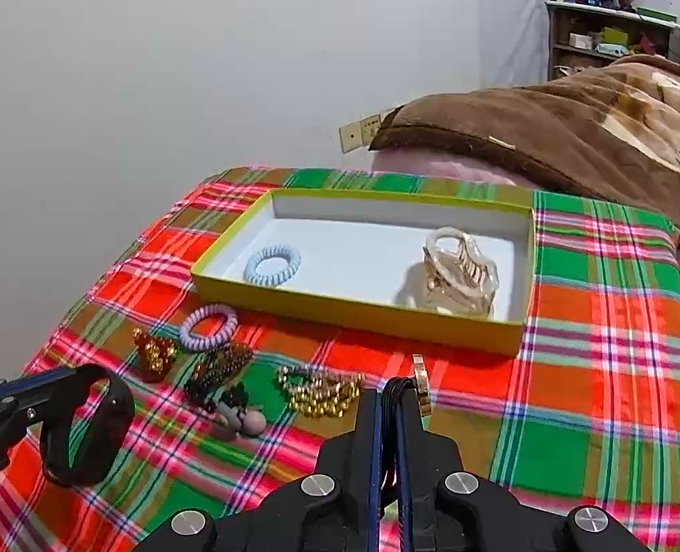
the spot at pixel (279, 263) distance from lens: 387 mm
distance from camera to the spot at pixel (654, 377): 217 mm
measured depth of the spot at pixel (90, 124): 785 mm
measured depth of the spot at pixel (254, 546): 60 mm
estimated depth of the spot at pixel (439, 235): 330 mm
